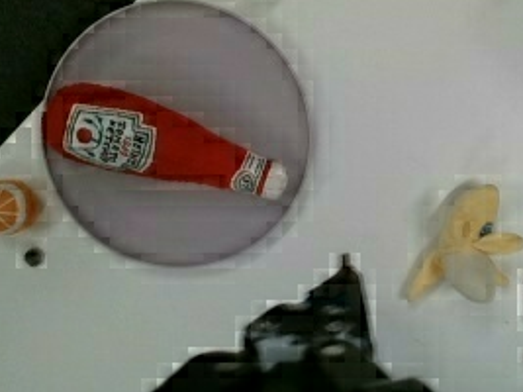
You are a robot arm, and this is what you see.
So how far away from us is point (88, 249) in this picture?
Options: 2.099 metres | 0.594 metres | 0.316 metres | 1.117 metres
0.594 metres
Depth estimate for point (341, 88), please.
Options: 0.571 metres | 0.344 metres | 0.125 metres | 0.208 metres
0.571 metres
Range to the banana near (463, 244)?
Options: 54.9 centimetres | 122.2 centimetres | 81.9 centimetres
54.9 centimetres
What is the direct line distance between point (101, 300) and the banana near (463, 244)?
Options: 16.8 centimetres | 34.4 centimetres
34.4 centimetres
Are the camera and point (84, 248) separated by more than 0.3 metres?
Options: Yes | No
Yes
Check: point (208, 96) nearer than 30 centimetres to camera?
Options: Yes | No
No
